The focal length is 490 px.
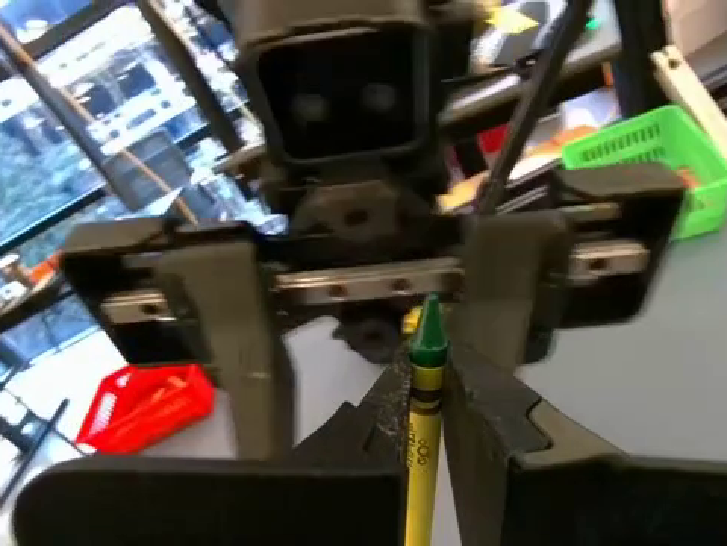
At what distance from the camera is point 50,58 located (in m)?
2.789

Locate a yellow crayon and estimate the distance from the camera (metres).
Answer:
(420, 398), 0.087 metres

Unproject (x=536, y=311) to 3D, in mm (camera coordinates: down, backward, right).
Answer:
(11, -144, 51)

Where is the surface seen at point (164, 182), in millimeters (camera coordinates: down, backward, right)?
(-567, -3074, -1253)

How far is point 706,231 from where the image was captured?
41.9cm

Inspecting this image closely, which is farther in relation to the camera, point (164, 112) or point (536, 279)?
point (164, 112)

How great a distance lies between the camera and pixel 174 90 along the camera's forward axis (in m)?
2.950

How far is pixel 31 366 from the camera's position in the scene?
11.610ft

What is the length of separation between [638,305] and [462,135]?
2.334 ft

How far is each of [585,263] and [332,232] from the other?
0.253 ft

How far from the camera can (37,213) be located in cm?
312.1

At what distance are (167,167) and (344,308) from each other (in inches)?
126.18

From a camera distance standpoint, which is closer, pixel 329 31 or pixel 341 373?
pixel 329 31

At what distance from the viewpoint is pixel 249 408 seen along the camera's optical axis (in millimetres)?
116

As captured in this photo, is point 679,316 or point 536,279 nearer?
point 536,279

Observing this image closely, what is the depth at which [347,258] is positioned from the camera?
0.156 meters

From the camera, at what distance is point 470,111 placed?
0.799 meters

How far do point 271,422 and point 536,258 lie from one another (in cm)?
7.8
